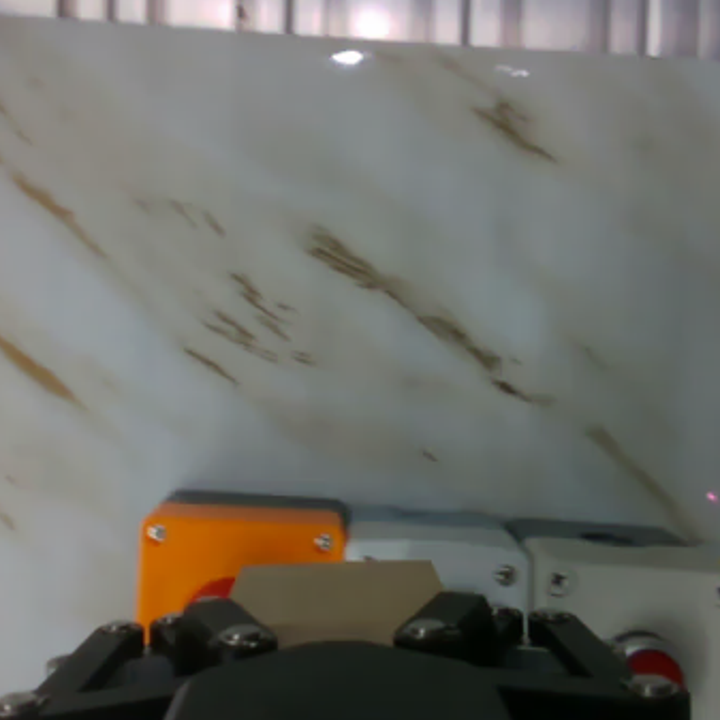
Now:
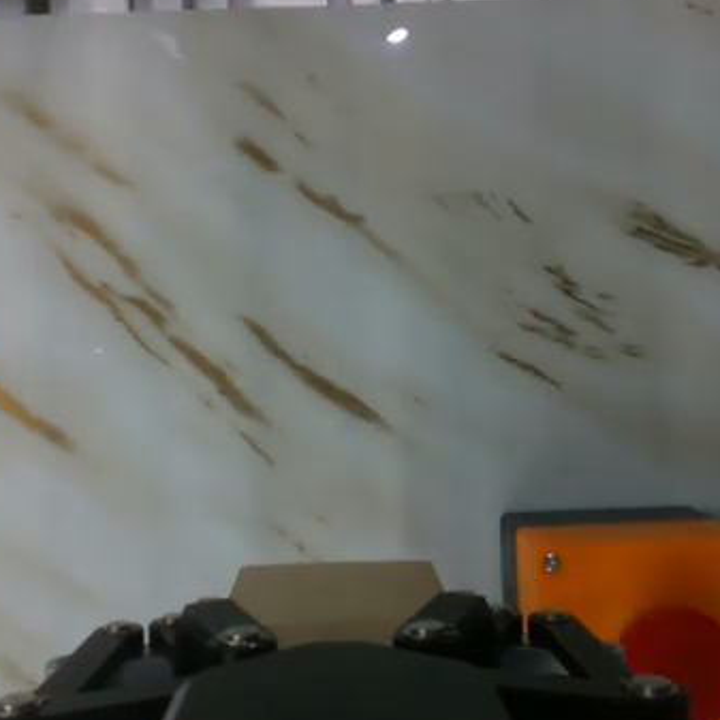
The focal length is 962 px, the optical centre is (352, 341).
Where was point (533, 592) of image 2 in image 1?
[140, 560]
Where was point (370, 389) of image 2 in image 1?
[64, 368]
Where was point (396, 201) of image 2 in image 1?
[104, 203]
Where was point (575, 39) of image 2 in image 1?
[280, 74]
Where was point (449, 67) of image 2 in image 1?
[164, 87]
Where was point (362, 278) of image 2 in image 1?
[67, 268]
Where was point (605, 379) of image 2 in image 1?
[276, 380]
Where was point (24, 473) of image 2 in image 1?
out of view
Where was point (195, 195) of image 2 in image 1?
out of view
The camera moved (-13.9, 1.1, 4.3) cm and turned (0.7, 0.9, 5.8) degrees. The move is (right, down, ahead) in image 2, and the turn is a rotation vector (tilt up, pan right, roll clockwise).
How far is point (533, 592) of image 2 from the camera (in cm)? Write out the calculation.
Match in image 1: (140, 560)
Lens distortion: small
Without the rotation = (140, 560) rotated by (-0.7, -0.9, -5.8) degrees = (147, 594)
Parallax in x = 147 − 533 = -386 px
Pixels from centre = 147 − 352 = -205 px
Depth = (focal length × move right − pixels from centre × move ahead) ÷ parallax = (962 × (-13.9) − (-205) × 4.3) ÷ (-386) = (-13371.8 − (-881.5)) ÷ (-386) = -12490.3 ÷ (-386) = 32.4 cm
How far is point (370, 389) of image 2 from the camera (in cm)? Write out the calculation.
Match in image 1: (64, 368)
Lens distortion: small
Without the rotation = (64, 368) rotated by (-0.7, -0.9, -5.8) degrees = (52, 410)
Parallax in x = 52 − 370 = -318 px
Pixels from centre = 52 − 352 = -300 px
Depth = (focal length × move right − pixels from centre × move ahead) ÷ parallax = (962 × (-13.9) − (-300) × 4.3) ÷ (-318) = (-13371.8 − (-1290)) ÷ (-318) = -12081.8 ÷ (-318) = 38.0 cm
